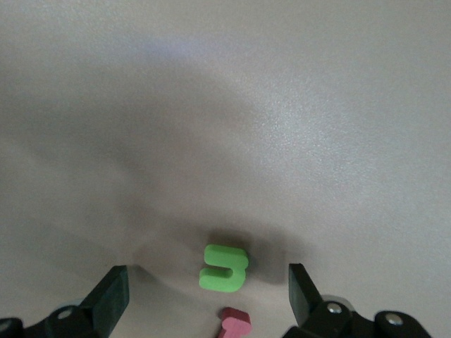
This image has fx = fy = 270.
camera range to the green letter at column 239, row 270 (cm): 14.7
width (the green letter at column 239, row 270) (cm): 2.1
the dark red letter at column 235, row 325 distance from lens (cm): 15.2
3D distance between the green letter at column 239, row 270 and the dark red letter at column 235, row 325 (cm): 3.4
